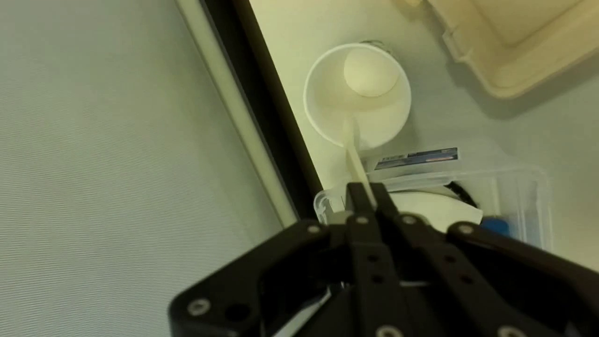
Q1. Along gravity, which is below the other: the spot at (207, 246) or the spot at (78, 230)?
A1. The spot at (207, 246)

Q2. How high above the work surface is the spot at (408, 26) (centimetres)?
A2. About 0.0 cm

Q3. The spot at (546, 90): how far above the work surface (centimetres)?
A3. About 0.0 cm

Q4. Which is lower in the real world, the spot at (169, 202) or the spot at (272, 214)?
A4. The spot at (272, 214)

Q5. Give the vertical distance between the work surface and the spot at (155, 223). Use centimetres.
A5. About 18.2 cm

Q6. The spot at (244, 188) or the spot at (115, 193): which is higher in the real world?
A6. The spot at (115, 193)

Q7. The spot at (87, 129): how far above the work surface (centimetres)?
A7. About 18.9 cm

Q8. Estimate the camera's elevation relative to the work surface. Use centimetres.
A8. About 39.0 cm

